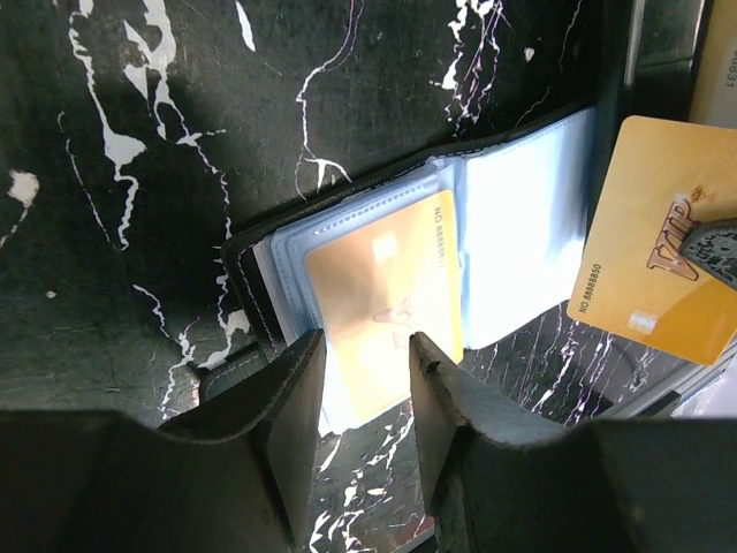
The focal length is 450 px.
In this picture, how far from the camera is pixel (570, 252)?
0.190 m

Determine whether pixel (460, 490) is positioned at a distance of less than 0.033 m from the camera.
no

